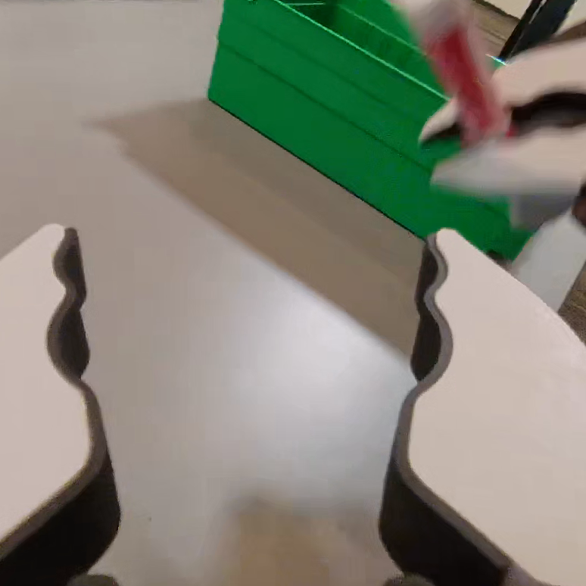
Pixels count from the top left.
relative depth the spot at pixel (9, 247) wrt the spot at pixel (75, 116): -4.6 inches
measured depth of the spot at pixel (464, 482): 2.9 inches
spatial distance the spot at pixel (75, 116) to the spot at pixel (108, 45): 5.8 inches
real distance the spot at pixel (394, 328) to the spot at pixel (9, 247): 8.6 inches
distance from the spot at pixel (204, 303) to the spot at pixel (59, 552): 10.0 inches
